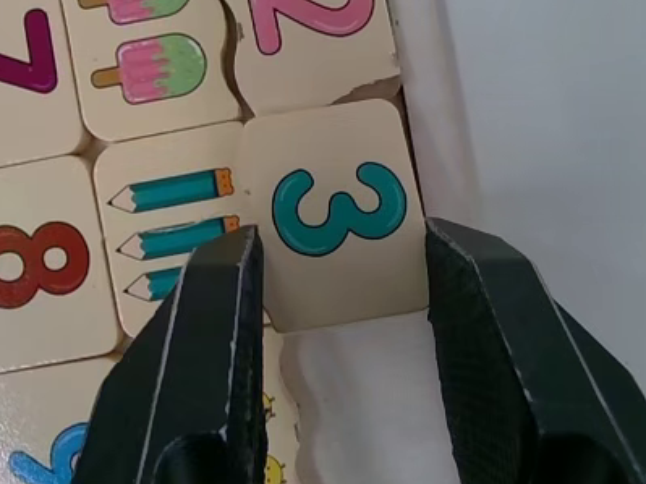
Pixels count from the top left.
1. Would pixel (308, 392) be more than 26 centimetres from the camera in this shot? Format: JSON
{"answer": false}
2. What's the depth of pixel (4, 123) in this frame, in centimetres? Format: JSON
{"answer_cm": 10.6}
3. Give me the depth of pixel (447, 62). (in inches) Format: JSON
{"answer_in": 4.3}
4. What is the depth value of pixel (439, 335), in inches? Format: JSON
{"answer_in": 3.8}
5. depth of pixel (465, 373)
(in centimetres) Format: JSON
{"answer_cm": 8.1}
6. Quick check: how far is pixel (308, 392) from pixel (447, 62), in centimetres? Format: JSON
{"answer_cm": 6.2}
